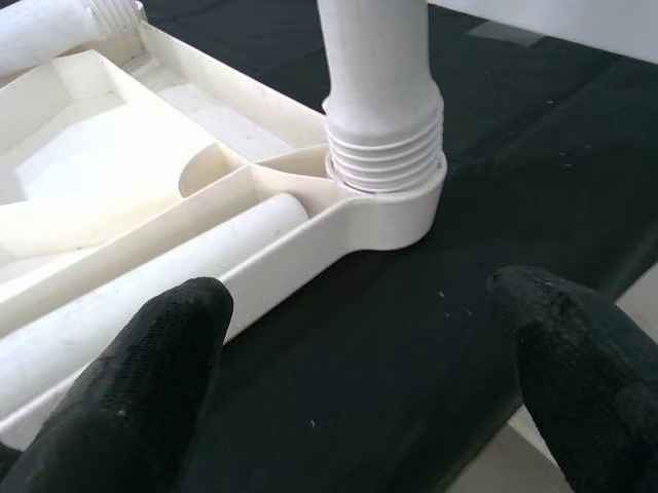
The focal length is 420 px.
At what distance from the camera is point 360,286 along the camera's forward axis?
0.745ft

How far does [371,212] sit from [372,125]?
4.4 cm

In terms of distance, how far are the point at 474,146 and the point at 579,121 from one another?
8.1 centimetres

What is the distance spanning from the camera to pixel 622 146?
281 millimetres

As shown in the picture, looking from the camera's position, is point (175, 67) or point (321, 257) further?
point (175, 67)

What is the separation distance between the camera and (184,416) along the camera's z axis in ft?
0.232

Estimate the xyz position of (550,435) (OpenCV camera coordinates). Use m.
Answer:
(0.039, 0.035, 0.077)

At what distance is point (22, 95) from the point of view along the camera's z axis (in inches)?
13.60

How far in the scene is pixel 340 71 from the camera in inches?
6.77

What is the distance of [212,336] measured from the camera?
8.5cm

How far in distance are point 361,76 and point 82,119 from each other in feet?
0.991

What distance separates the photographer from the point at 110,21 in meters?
0.362

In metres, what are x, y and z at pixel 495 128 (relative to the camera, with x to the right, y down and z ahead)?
(0.118, -0.087, 0.312)

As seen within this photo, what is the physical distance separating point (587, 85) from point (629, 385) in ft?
1.147

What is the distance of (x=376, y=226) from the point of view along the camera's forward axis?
215 millimetres

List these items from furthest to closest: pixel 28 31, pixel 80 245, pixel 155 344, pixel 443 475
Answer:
pixel 28 31
pixel 80 245
pixel 443 475
pixel 155 344

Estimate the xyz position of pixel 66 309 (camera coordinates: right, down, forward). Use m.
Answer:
(-0.119, 0.028, 0.184)

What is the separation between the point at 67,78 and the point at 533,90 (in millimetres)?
399

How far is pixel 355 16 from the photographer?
0.153m

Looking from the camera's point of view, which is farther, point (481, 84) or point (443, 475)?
point (481, 84)

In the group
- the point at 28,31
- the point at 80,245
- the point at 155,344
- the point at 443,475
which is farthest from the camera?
the point at 28,31

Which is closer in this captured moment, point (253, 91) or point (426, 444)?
point (426, 444)

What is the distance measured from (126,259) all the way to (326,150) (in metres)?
0.115
